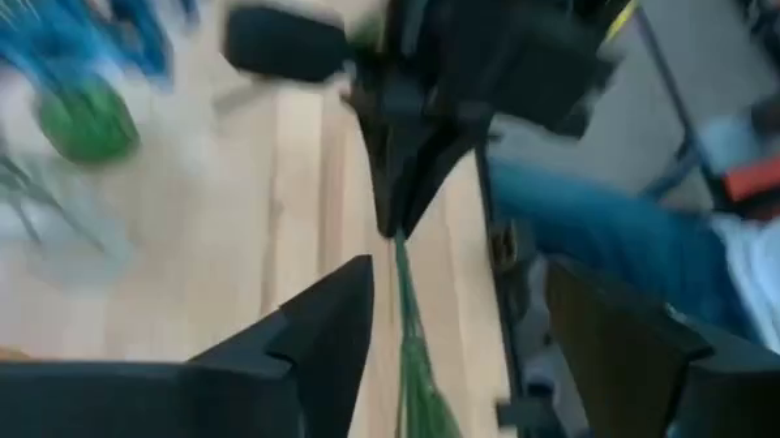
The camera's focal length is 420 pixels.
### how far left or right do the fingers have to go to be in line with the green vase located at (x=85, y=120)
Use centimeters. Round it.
Left 29cm

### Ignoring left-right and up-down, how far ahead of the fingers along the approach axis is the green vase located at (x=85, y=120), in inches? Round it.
About 10in

